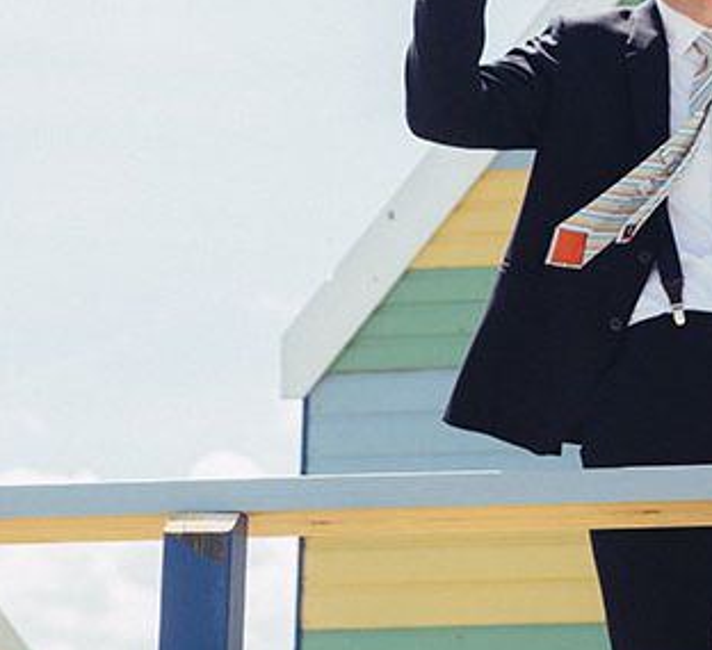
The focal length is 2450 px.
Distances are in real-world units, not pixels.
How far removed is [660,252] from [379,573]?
3869mm

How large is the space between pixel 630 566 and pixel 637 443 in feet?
0.63

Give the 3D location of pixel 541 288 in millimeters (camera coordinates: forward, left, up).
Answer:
(3843, -292, 58)

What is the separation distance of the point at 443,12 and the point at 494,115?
0.21 m

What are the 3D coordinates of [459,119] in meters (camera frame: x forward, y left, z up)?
(3.83, -0.16, 0.32)

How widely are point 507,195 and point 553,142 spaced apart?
154 inches

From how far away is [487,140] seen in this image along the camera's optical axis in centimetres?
391

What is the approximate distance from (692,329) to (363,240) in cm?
416

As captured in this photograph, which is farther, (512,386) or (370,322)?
(370,322)

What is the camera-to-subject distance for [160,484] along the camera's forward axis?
358 cm

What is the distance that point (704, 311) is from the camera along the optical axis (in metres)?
3.78

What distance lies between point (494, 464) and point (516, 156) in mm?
1031

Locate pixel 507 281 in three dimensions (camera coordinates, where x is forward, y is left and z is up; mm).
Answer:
(3880, -241, 69)

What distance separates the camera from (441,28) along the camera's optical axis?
3.75m

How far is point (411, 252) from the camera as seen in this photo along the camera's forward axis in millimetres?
7863

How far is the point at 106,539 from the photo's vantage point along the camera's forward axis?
12.2ft

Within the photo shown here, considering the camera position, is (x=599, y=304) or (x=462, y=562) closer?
(x=599, y=304)

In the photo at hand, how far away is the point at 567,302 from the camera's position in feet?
12.5

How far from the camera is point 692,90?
3.93 m

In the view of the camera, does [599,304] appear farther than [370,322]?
No

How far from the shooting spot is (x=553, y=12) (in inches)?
305
